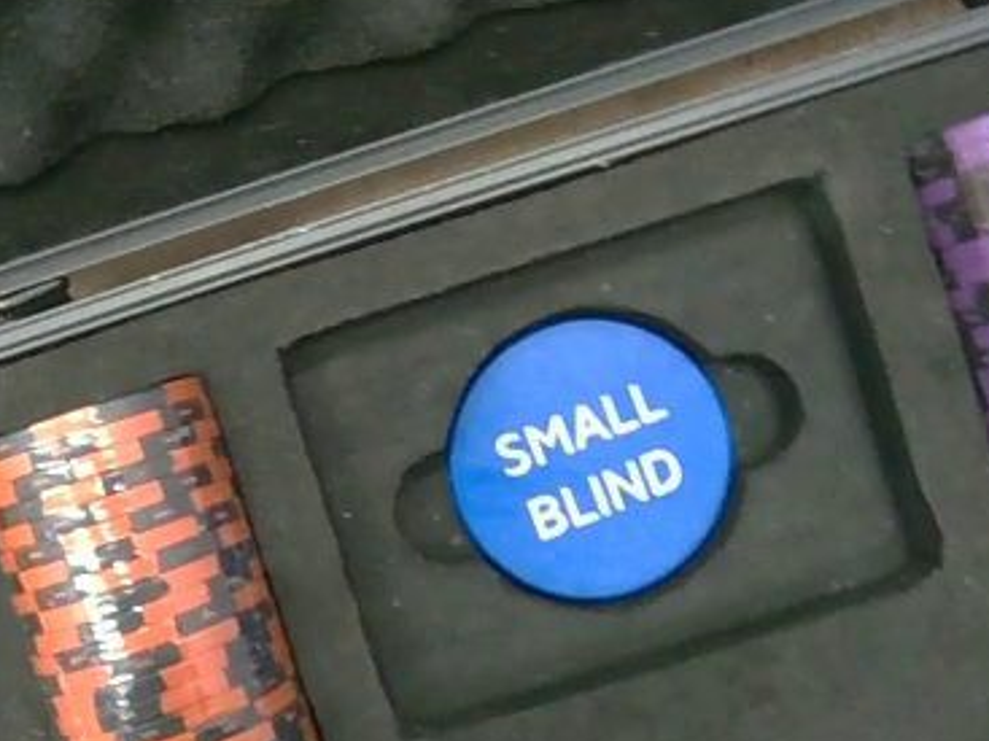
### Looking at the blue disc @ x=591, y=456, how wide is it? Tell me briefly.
4.9 centimetres

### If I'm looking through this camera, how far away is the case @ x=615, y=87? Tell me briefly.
Maybe 17.8 centimetres.

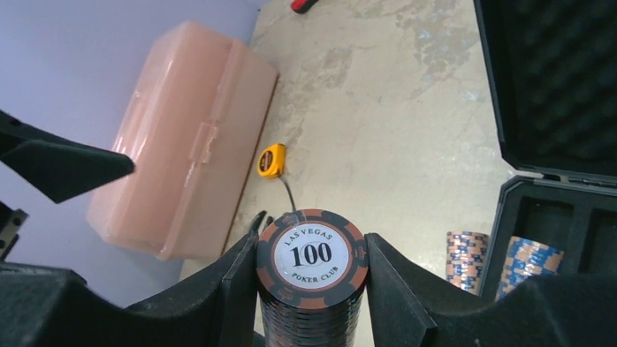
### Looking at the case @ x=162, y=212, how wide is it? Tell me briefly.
26.4 centimetres

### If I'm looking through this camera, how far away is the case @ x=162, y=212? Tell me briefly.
Maybe 64.1 centimetres.

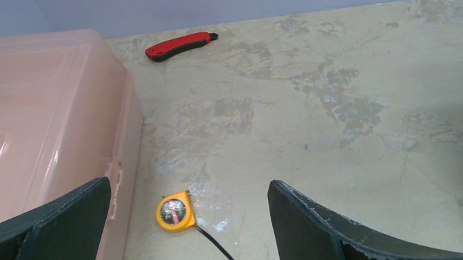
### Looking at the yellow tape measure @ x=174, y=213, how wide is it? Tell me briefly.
5.6 centimetres

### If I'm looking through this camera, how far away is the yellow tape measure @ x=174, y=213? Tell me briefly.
Maybe 45.4 centimetres.

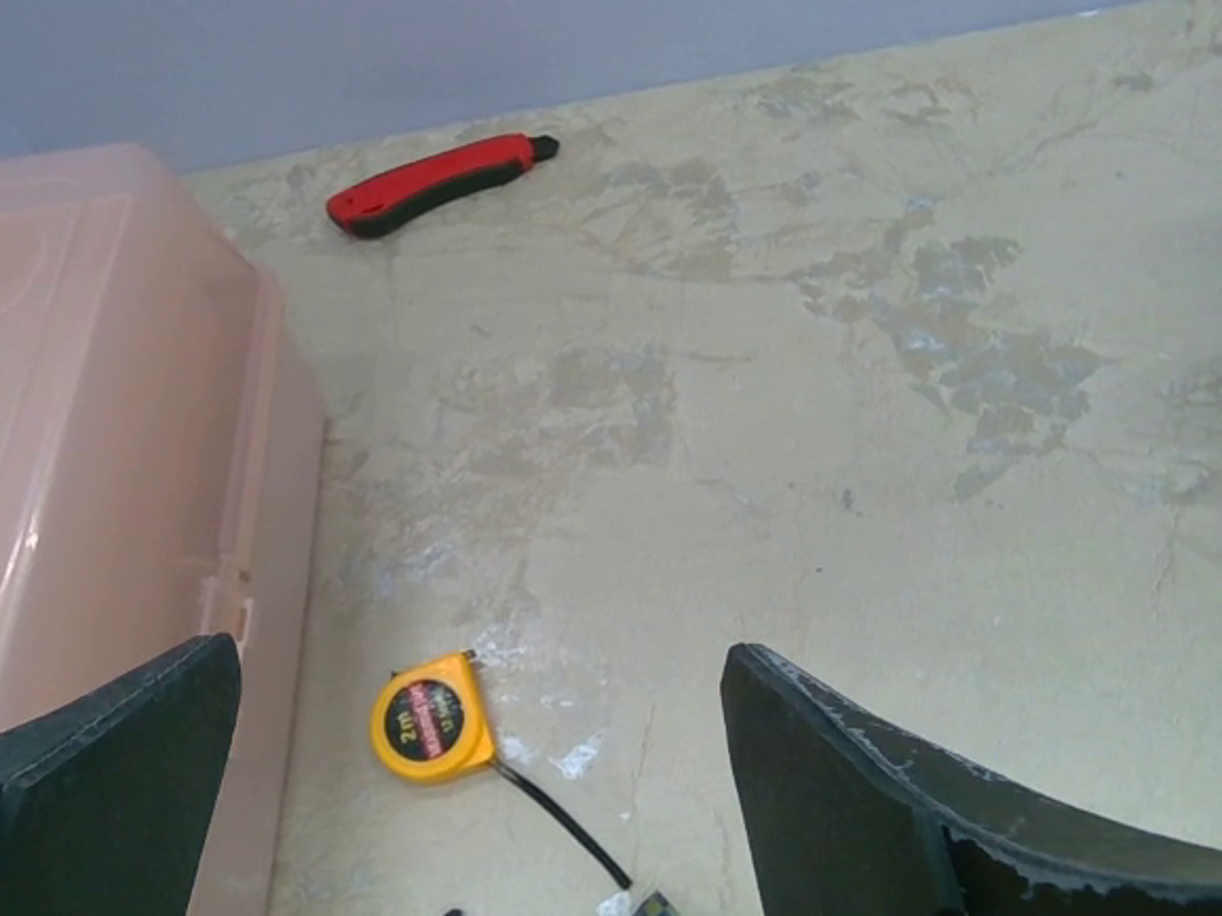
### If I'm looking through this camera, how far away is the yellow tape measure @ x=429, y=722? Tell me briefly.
Maybe 44.0 centimetres.

